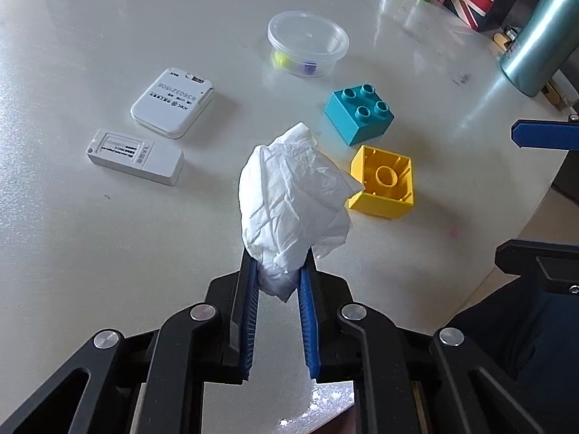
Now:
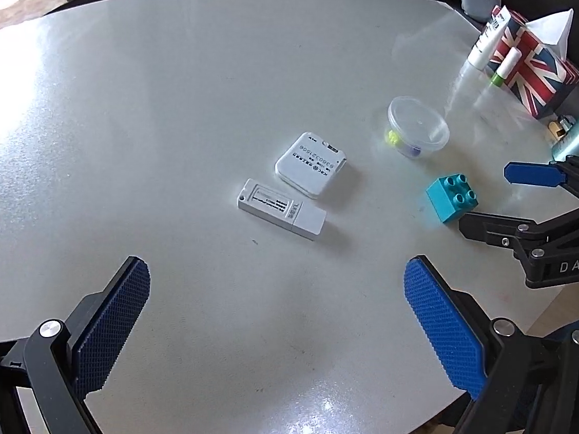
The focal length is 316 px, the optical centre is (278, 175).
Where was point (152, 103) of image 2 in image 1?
[26, 78]
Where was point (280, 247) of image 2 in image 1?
[134, 198]
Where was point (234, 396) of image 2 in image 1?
hidden
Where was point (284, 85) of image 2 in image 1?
[156, 29]
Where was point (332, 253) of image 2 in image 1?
[195, 198]
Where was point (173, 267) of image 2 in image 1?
[32, 237]
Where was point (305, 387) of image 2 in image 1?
hidden
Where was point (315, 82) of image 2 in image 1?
[192, 19]
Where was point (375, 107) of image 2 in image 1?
[262, 32]
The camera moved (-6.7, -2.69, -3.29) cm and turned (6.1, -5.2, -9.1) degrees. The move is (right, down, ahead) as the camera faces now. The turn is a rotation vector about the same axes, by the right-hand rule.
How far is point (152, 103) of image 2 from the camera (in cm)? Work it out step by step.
Same point in image 1: (26, 78)
Lens distortion: too large to triangulate
Depth by eye ≈ 24.6 cm
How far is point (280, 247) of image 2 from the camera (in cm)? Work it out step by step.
Same point in image 1: (134, 198)
Lens distortion: too large to triangulate
Depth by eye ≈ 19.6 cm
